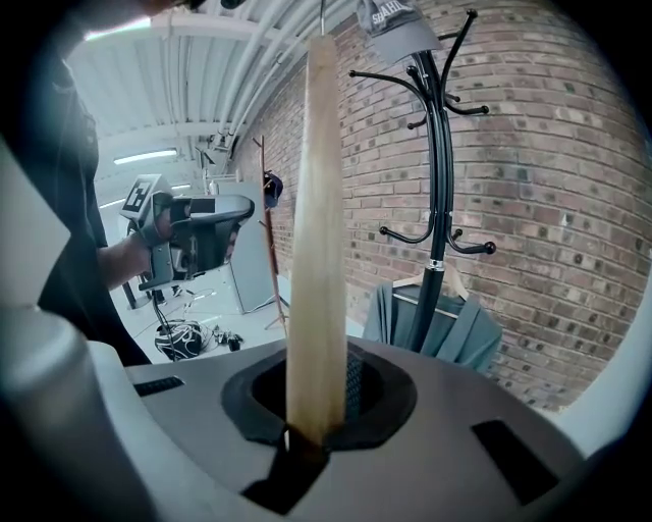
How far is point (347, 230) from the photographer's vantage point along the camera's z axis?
91.3cm

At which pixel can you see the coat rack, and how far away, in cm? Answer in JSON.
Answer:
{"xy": [437, 205], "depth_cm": 29.5}

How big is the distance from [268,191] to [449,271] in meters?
1.182

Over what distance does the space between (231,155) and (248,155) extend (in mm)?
1287

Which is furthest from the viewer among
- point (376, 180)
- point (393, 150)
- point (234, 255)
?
point (234, 255)

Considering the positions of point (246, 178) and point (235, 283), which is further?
point (246, 178)

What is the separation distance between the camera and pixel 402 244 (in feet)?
2.204

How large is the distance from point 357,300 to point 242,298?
1361 mm

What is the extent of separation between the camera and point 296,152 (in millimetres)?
1096

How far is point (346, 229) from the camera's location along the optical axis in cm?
91.5

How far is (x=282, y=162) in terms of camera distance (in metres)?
1.290

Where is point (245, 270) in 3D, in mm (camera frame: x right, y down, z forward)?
(-908, 133, 1629)

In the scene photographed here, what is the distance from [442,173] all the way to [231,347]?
169.7 cm

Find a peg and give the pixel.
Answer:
(488, 248)

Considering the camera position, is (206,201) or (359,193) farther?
(359,193)

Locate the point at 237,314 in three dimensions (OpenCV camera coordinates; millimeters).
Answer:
(-1076, 684, 1694)

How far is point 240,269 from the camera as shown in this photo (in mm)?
1592

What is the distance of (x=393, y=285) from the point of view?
0.524m

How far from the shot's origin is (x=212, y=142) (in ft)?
7.431
